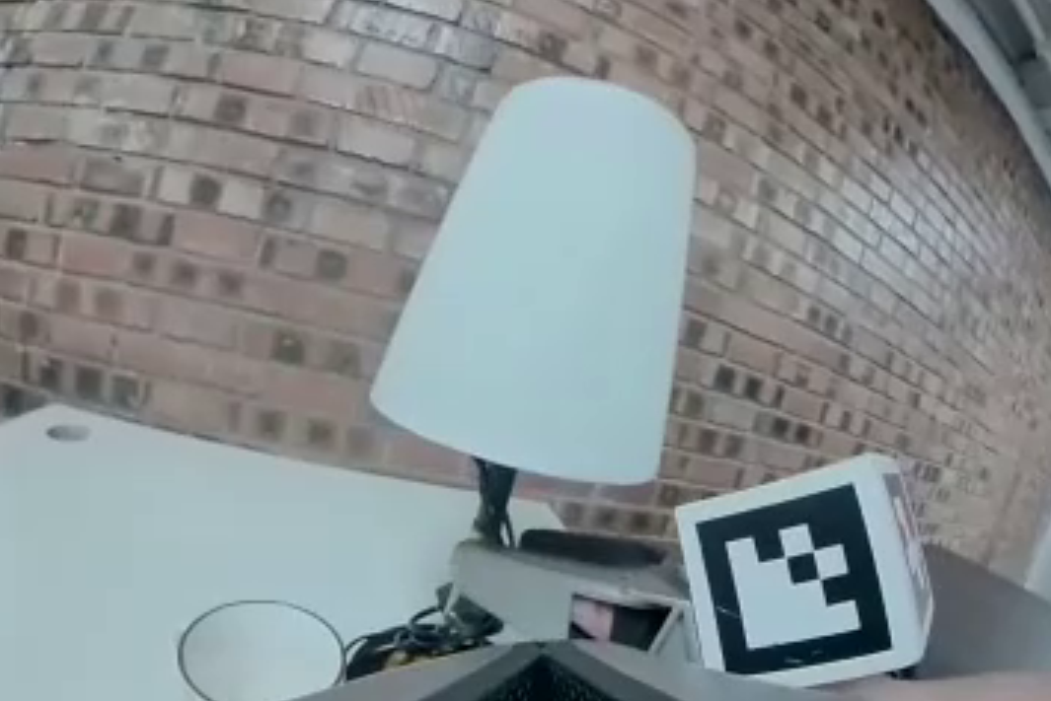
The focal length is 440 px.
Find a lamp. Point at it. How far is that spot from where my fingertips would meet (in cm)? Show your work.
Where the fingertips would meet: pixel (554, 607), depth ~ 11.0 cm
Lamp: pixel (534, 338), depth ~ 17.1 cm
Ahead = object depth - fingertip depth = 17.1 - 11.0 = 6.1 cm
Right of the fingertips ~ -0.4 cm
Down from the fingertips ~ -7.8 cm
Distance = sqrt(ahead**2 + right**2 + down**2) = sqrt(6.1**2 + (-0.4)**2 + (-7.8)**2) = 9.9 cm
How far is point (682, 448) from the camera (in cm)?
79.5
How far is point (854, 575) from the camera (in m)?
0.106
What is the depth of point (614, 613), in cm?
15.8
